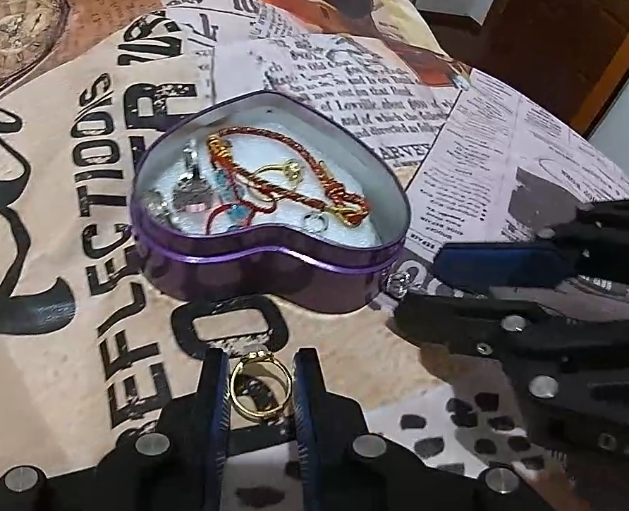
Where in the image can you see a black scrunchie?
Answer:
I can't answer that: there isn't a black scrunchie in the photo.
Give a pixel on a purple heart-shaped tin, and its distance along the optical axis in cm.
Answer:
column 263, row 266, 14.5 cm
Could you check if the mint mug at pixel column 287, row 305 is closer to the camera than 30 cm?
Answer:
I'd need a view that shows the mint mug, and this one doesn't.
